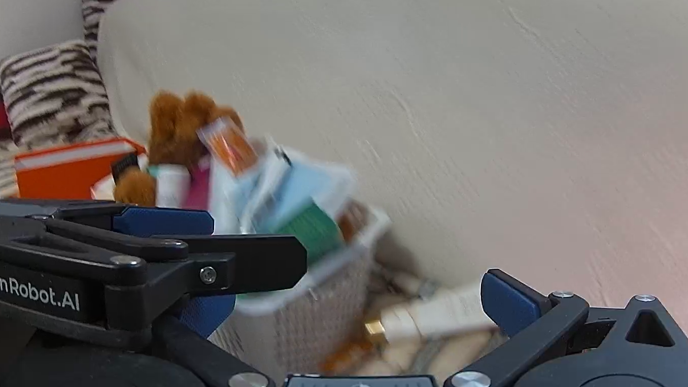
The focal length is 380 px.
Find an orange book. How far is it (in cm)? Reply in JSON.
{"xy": [66, 167], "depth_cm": 59.9}
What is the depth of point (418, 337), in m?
0.409
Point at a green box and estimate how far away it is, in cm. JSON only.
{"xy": [314, 230], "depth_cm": 30.9}
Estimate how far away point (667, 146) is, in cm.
29.1
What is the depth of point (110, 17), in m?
1.122
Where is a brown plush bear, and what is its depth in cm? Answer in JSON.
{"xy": [172, 136], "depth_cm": 43.1}
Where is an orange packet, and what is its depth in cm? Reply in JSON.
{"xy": [228, 149], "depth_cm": 37.1}
